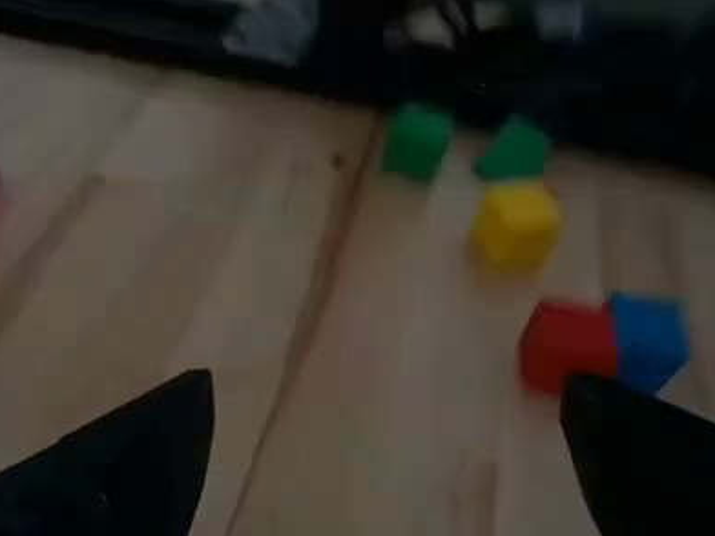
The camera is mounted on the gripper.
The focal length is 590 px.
**Question:** If you scatter-plot the objects' pixel coordinates on matplotlib's default y-up axes without inverting them, which of the blue cube @ column 650, row 319 or the yellow cube @ column 518, row 216 is plotted higher?
**Answer:** the blue cube

**Question:** Which way, left or right in the image, would the blue cube @ column 650, row 319 be shoved if the yellow cube @ column 518, row 216 were pushed straight into it?
**Answer:** right

**Question:** Which vertical edge of the frame is not the closest one to the red cube @ column 568, row 347, right or left?
**Answer:** left

**Question:** If the photo is rotated 90 degrees clockwise, which ends up farther right: the yellow cube @ column 518, row 216 or the red cube @ column 568, row 347?
**Answer:** the yellow cube

**Question:** Compared with the yellow cube @ column 518, row 216, which side edge of the frame is the blue cube @ column 650, row 319 farther from, left or right?
**Answer:** left

